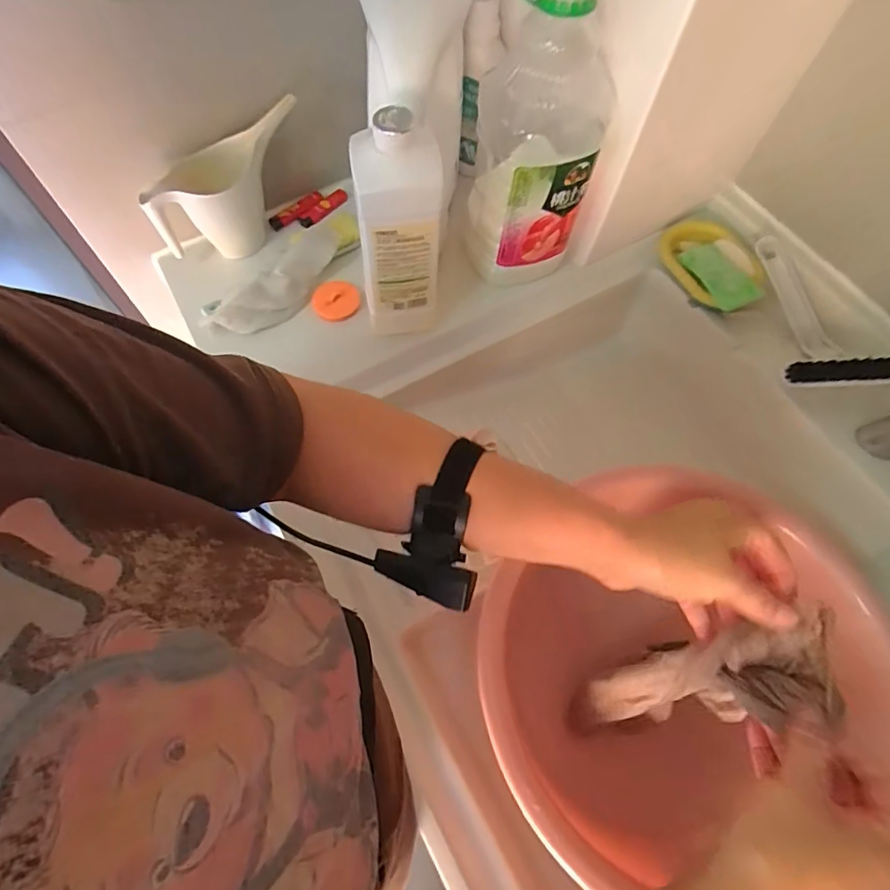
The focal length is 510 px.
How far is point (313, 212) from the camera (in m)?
0.668
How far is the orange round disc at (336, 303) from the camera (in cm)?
61.3
